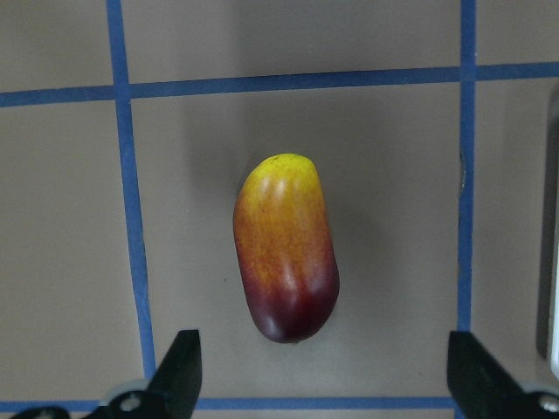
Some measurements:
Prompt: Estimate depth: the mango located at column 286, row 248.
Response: 259 millimeters

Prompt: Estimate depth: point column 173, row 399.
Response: 106 millimeters

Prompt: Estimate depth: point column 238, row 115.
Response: 294 millimeters

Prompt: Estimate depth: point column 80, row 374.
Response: 332 millimeters

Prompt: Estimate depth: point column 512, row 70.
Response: 282 millimeters

